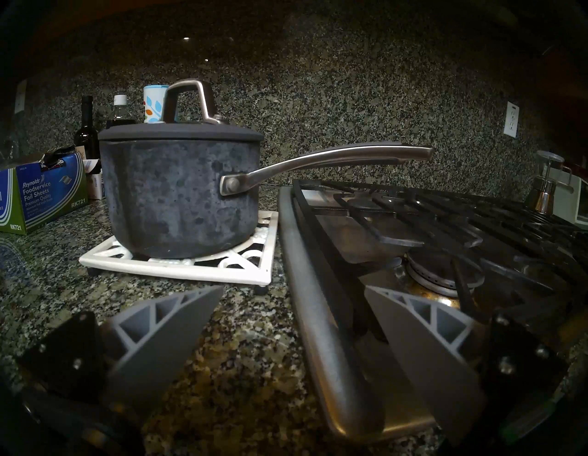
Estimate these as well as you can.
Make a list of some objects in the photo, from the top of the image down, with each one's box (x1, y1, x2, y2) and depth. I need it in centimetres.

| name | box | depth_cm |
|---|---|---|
| dark gray saucepan | [99, 79, 432, 258] | 15.3 |
| white patterned paper cup | [143, 85, 169, 123] | 37.0 |
| bottle with white cap | [106, 94, 136, 128] | 41.8 |
| dark glass bottle | [74, 95, 101, 174] | 43.3 |
| small white box | [86, 170, 105, 200] | 36.5 |
| white metal trivet | [79, 211, 278, 285] | 20.0 |

